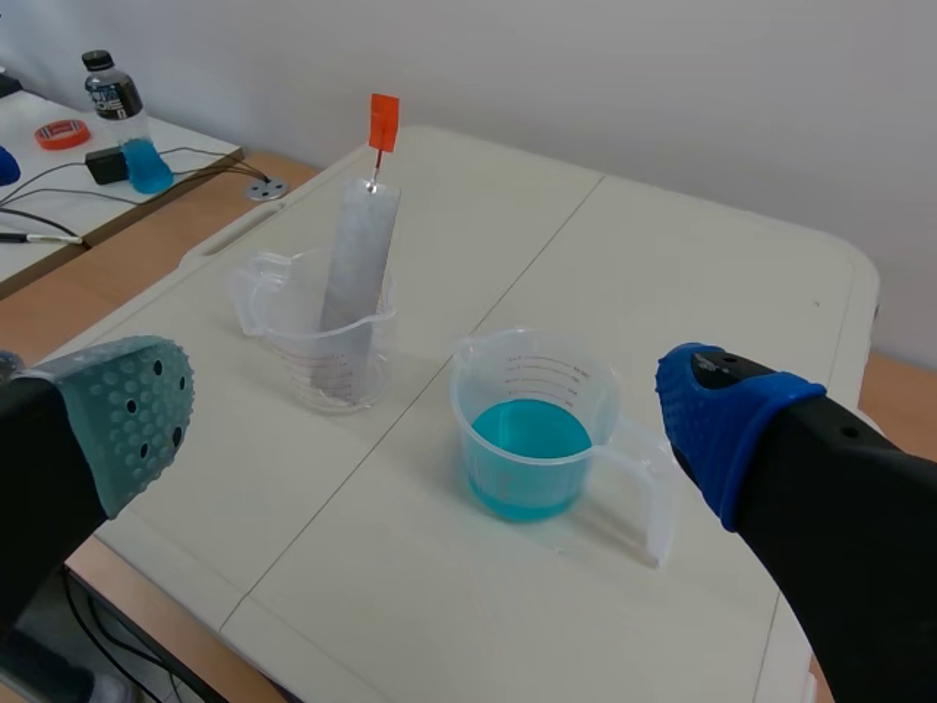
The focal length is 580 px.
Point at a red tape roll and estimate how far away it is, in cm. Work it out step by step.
Pixel: (62, 135)
Opposite edges: (34, 137), (89, 133)
Size in the image = sqrt((89 - 34)**2 + (137 - 133)**2) = 55 px
Real size ~ 11.2 cm
Depth = focal length * real size / size in the image = 580 * 11.2 / 55 = 118.1 cm
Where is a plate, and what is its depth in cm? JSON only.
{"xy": [357, 264], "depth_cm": 39.0}
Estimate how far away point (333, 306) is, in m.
0.404
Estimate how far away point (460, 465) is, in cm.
38.5
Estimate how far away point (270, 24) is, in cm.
91.8
